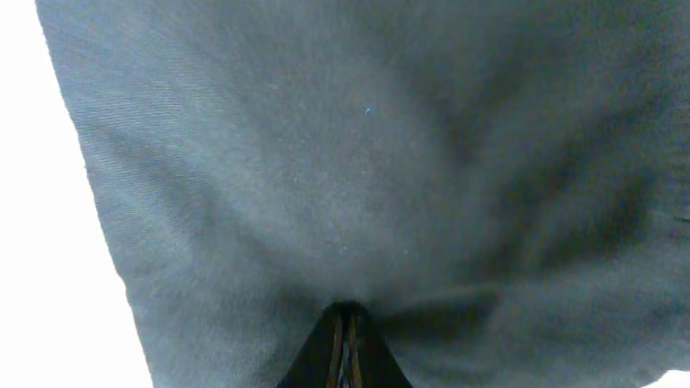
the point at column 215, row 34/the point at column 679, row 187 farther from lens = The point at column 679, row 187
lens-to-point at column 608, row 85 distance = 0.104 m
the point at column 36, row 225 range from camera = 0.098 m
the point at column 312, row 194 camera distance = 0.106 m
